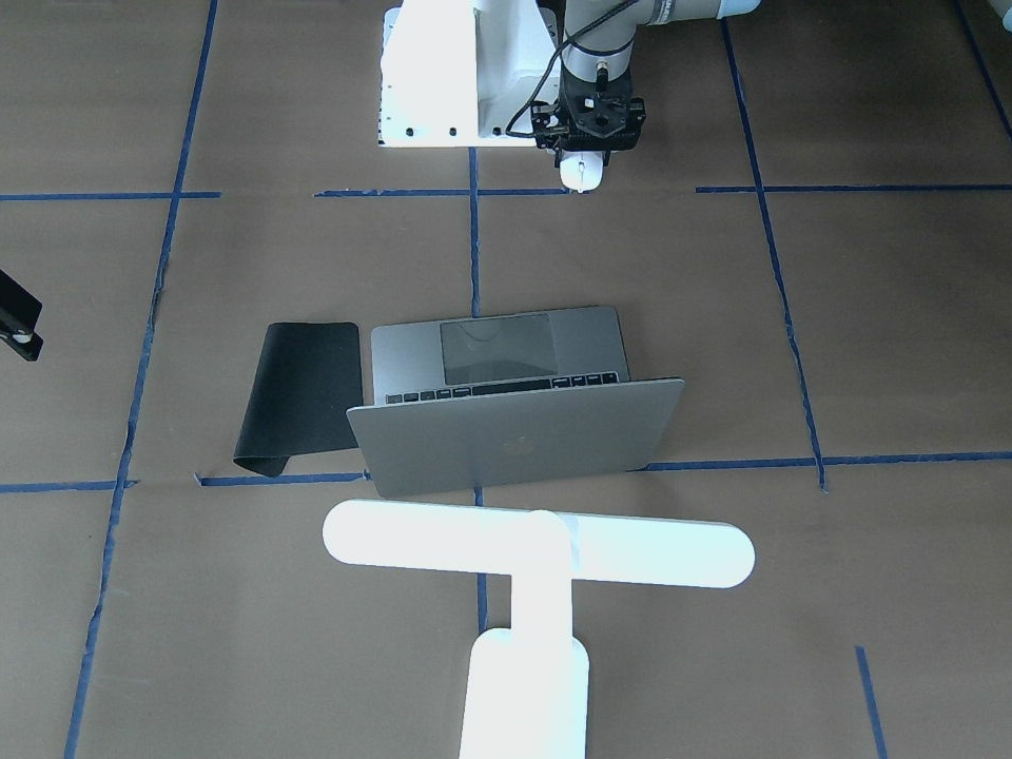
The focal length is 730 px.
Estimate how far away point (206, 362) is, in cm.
88.0
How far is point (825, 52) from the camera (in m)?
1.132
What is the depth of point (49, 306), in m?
0.895
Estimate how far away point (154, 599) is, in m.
0.762
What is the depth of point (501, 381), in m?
0.876
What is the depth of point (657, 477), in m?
0.844
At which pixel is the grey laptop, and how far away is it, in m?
(504, 403), 0.652 m
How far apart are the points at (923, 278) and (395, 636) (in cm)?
80.6
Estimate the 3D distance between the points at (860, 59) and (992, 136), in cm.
22.6
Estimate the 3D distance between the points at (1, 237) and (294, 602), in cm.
62.2
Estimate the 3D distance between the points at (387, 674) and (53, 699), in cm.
32.9
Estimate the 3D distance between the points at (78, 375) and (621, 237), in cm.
69.2
